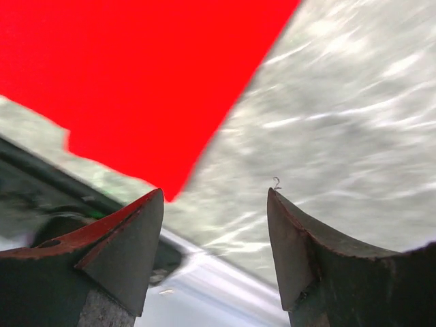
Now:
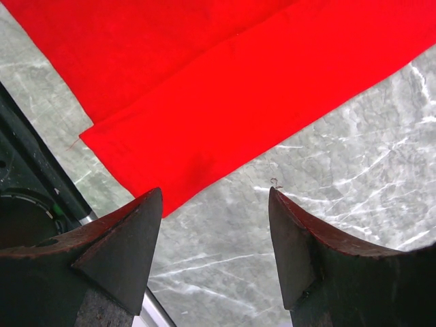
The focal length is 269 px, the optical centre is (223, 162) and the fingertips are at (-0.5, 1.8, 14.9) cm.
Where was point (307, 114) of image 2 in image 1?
out of view
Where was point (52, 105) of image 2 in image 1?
[34, 131]
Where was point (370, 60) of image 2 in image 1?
out of view
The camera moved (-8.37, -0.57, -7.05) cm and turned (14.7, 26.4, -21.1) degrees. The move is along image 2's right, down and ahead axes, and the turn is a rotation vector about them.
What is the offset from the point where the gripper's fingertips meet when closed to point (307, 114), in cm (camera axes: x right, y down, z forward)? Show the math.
Match in image 1: out of view, so can't triangulate
Estimated depth ≈ 23.4 cm
Right of the camera = (x - centre x) × depth / focal length = (307 - 223) × 23.4 / 269 = 7.3 cm
Down from the camera = (y - centre y) × depth / focal length = (114 - 162) × 23.4 / 269 = -4.2 cm
From the fingertips = (right, down, depth) - fingertips = (7.3, -4.2, 23.4) - (-0.5, 1.8, 14.9) = (7.8, -6.0, 8.5) cm
Between the fingers? no
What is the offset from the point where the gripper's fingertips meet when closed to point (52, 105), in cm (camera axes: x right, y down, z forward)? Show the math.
Match in image 1: (34, 131)
Lens distortion: small
With the camera's turn undone = (34, 131) rotated by (-14.7, -26.4, 21.1) degrees = (-213, 65)
Disparity in x = -213 - 52 = -265 px
Pixels from centre = -213 - 223 = -436 px
Depth = (focal length × move right - pixels from centre × move ahead) / disparity = (269 × (-8.37) - (-436) × (-7.05)) / (-265) = (-2251.53 - 3073.8) / (-265) = -5325.33 / (-265) = 20.1 cm
Right of the camera ≈ -13.0 cm
Down from the camera ≈ -4.3 cm
From the fingertips = (right, down, depth) - fingertips = (-13.0, -4.3, 20.1) - (-0.5, 1.8, 14.9) = (-12.5, -6.1, 5.2) cm
Between the fingers? no
